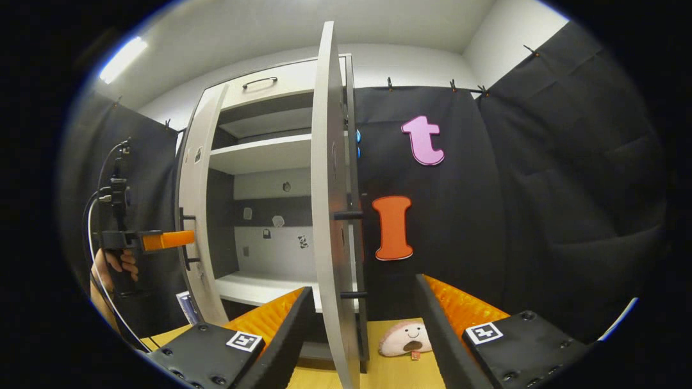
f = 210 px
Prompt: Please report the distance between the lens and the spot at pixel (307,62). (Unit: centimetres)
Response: 22.8

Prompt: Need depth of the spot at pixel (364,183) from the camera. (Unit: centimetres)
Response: 42.9

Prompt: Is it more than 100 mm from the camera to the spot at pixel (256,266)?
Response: yes

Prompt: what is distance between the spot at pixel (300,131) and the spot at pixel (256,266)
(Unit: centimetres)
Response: 29.3

